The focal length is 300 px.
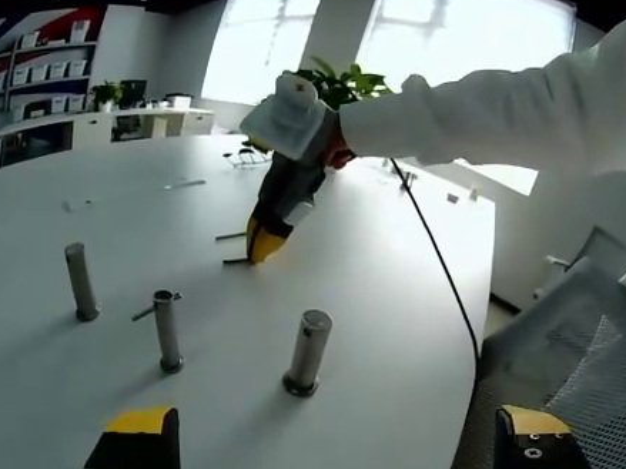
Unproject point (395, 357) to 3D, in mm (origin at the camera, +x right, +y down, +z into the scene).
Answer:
(76, 112, 254)

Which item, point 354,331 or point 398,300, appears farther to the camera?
point 398,300

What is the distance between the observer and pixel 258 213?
34.2 centimetres

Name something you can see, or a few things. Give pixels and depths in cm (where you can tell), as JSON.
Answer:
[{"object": "leafy potted plant", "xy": [348, 80], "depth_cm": 83.7}, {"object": "grey mesh chair", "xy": [612, 377]}]

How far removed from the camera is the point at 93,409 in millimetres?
136

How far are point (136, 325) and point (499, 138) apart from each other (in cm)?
35.5

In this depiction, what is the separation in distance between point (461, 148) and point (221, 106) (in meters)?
4.049

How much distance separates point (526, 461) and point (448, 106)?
0.267 meters

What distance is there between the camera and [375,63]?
241.6 centimetres

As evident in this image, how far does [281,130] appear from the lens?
0.261m

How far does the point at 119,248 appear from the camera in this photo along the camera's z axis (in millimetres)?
314

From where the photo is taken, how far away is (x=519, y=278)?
1.990 m

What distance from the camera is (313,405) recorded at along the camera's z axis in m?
0.189

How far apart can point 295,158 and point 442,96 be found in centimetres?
14.9

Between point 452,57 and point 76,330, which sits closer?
point 76,330

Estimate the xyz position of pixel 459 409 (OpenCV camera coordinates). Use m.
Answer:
(0.126, 0.146, 0.204)

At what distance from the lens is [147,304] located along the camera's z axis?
24.4 cm

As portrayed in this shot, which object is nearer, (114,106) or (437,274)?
(437,274)
